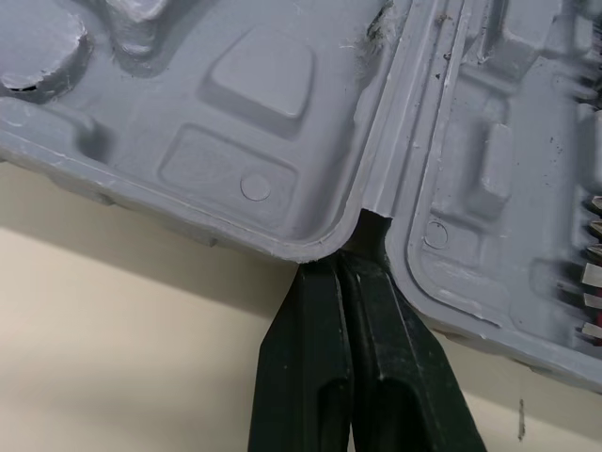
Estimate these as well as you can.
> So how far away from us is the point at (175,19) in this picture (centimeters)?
I'd estimate 9.8 centimeters.
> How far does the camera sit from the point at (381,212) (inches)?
Approximately 3.3 inches.
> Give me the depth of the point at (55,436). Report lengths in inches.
That's 3.1 inches.
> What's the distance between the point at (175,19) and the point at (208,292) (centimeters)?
Around 7.2 centimeters.
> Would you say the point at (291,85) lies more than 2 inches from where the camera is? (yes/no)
yes
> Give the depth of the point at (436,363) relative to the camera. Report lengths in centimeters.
Estimated at 6.1 centimeters.
